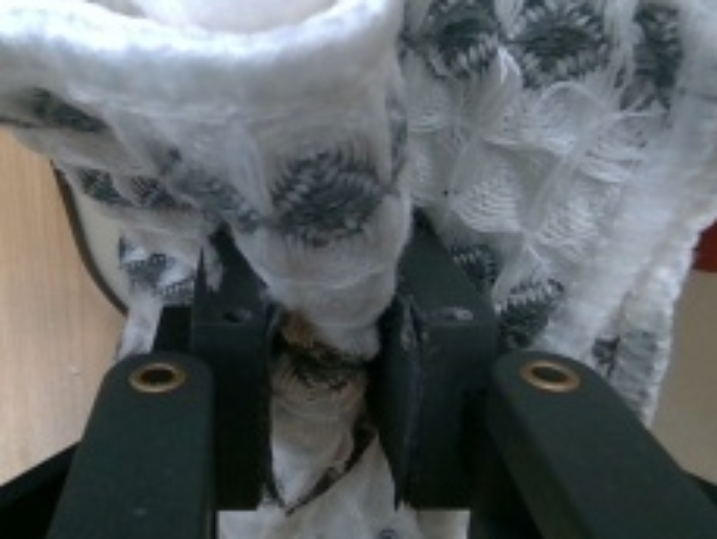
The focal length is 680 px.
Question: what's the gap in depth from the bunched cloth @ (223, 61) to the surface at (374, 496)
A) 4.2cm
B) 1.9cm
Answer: A

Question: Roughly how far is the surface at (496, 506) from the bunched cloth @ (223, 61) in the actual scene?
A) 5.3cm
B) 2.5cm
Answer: A

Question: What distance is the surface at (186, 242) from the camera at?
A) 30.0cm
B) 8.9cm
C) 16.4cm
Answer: B

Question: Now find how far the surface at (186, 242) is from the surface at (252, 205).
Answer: 2.1cm

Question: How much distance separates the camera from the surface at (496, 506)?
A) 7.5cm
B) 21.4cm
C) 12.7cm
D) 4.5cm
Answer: A

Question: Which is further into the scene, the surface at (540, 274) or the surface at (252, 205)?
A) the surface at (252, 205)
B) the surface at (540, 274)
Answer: B

